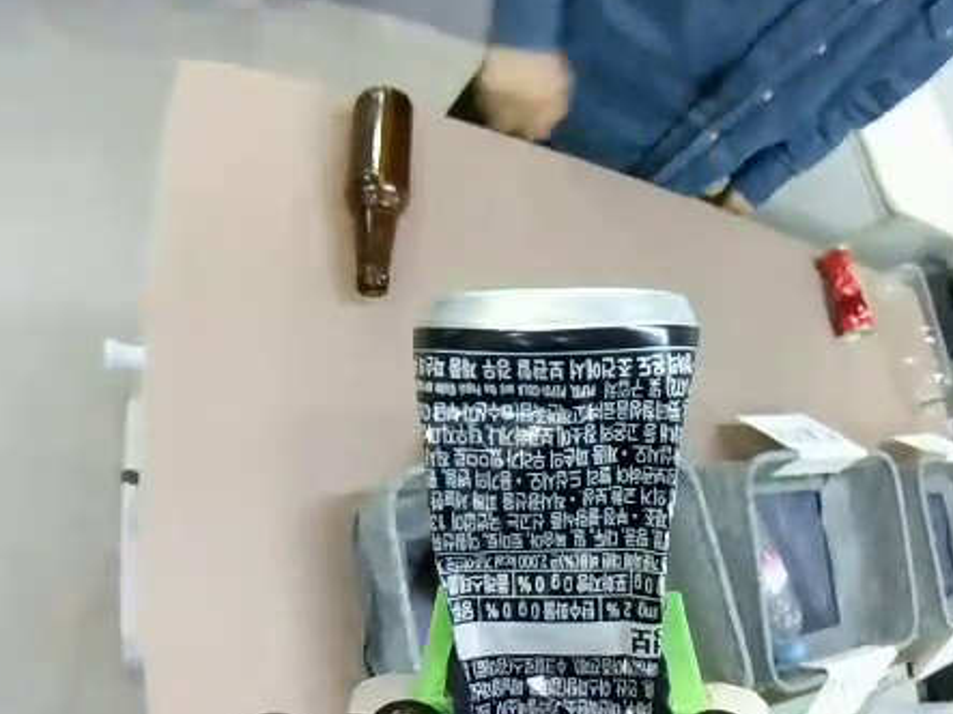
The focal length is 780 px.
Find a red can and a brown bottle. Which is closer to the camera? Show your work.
Red can: at (846, 297), depth ≈ 99.9 cm
Brown bottle: at (381, 121), depth ≈ 61.1 cm
Comparison: 61.1 < 99.9
Closer: brown bottle
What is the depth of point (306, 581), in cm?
54.1
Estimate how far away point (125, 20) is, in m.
1.486
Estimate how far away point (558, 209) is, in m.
0.773
